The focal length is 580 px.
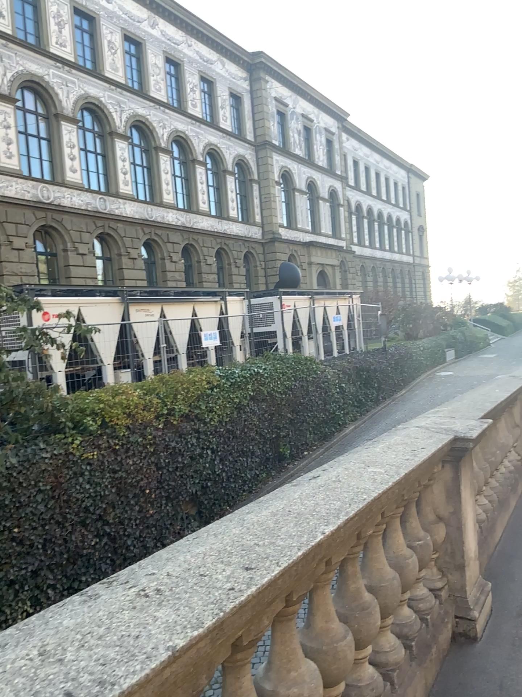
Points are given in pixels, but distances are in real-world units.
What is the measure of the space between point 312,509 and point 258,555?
35cm

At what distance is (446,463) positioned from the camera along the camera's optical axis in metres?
2.91

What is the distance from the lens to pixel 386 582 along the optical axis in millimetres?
2264

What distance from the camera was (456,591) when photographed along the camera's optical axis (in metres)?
2.97

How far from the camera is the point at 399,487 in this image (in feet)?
8.16

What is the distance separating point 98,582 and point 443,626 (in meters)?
2.07

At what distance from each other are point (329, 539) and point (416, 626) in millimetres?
1261

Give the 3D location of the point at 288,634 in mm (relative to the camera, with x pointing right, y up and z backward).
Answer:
(79, -817, -1612)

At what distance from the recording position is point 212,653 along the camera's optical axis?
3.80ft

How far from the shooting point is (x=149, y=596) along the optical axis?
111 centimetres

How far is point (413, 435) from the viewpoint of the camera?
8.89ft

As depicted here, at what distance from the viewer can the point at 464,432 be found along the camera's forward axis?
290 centimetres

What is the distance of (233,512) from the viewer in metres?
1.62

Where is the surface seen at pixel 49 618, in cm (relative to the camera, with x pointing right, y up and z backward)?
(-37, -49, -102)

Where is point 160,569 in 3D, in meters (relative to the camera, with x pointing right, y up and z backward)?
(-0.21, -0.49, -1.23)
